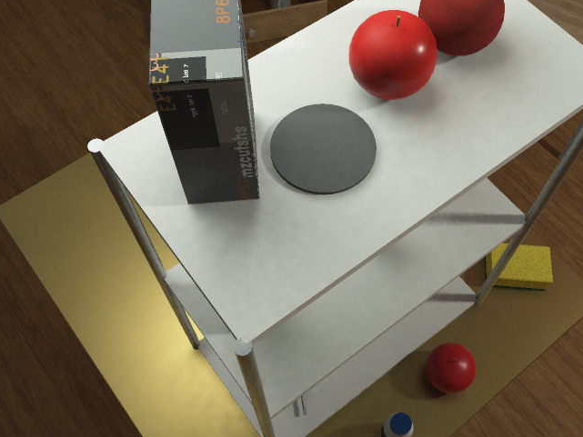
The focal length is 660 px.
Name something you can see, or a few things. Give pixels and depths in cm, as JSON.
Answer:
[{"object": "bottle", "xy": [397, 430], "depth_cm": 92.9}, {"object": "sponge", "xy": [522, 267], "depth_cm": 110.4}, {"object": "box", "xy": [205, 92], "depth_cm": 42.4}, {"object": "coaster", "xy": [323, 149], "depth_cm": 56.7}]

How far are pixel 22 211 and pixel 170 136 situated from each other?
863 mm

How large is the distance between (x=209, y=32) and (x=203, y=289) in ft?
0.639

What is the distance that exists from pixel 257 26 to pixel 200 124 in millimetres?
2189

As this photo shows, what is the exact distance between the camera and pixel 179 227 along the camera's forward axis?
539 mm

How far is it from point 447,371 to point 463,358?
32 millimetres

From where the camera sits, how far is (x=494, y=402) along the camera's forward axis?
1.940 metres

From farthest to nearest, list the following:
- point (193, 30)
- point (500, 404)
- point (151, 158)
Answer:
point (500, 404) > point (151, 158) > point (193, 30)

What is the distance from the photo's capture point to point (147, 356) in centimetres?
109.0

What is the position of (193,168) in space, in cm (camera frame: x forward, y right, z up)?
(50.1, -7.4, 3.8)

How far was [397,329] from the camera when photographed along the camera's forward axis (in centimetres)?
108.8

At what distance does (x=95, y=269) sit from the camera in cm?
116.5

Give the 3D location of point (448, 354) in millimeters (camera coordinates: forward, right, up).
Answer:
(1006, 242, -210)

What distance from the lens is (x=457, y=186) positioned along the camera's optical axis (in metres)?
0.552

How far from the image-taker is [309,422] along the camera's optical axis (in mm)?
1022

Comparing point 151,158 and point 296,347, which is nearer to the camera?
point 151,158

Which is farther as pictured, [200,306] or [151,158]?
[200,306]

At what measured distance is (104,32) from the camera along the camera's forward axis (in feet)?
8.715
